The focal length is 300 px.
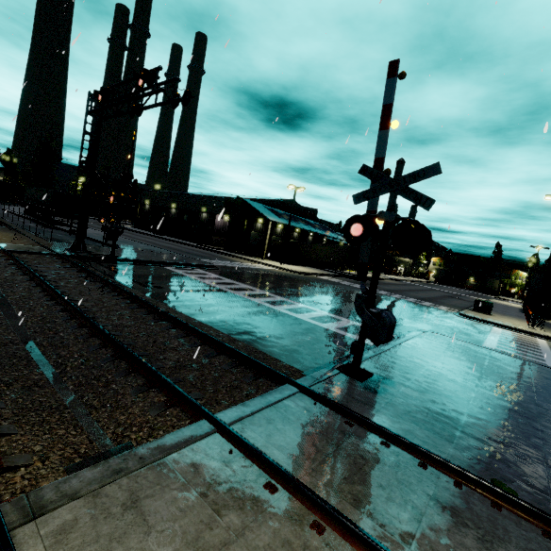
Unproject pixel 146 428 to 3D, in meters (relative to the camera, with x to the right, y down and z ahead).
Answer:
(-1.82, 2.17, 4.34)

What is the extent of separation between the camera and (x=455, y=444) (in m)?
5.18

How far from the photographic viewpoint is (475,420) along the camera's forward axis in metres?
6.21

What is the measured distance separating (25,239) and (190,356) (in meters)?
17.6

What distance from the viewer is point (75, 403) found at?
15.6 feet

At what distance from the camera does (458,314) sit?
24.3 meters

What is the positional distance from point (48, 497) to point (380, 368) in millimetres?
7198

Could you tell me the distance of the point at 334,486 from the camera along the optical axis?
3760mm

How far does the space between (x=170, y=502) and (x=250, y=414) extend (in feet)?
6.13

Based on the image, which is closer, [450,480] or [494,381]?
[450,480]

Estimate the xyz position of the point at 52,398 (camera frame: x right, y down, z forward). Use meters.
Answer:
(-3.45, 1.90, 4.73)

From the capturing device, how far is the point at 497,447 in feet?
17.6

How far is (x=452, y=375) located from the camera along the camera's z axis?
8729 mm

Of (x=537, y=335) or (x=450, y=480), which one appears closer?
(x=450, y=480)

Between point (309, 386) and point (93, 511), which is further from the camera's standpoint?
point (309, 386)

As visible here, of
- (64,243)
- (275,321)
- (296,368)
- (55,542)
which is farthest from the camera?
(64,243)

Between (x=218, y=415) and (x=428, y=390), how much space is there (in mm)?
5273

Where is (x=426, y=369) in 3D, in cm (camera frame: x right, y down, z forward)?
(436, 270, 879)

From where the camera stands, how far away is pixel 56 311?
8.05 metres

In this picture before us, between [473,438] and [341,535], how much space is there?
375 centimetres

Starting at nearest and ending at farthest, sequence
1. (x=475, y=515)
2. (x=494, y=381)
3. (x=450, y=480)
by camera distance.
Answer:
(x=475, y=515), (x=450, y=480), (x=494, y=381)

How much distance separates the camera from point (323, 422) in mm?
5084

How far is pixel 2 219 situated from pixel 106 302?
28.8 m
